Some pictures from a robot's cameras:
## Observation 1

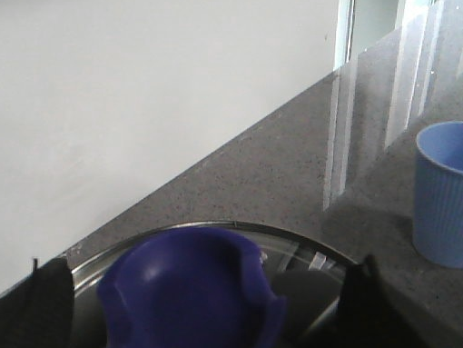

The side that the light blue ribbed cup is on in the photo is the right.
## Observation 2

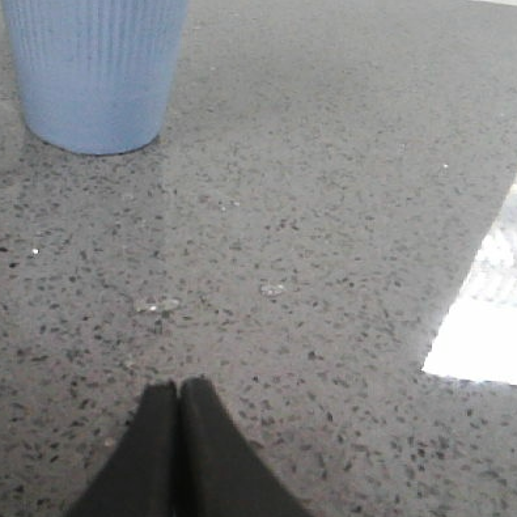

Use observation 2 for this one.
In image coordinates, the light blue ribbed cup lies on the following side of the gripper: left.
